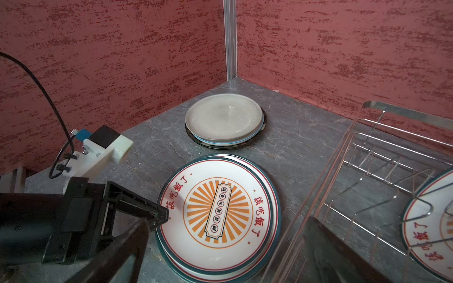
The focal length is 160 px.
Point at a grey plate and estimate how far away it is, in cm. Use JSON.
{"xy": [225, 116], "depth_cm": 44.8}
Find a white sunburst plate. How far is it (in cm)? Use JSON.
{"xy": [214, 235], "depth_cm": 24.0}
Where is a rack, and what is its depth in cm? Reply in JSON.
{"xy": [376, 171], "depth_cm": 31.9}
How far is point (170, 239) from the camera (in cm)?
22.8
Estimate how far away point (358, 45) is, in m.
0.382
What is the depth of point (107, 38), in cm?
40.7
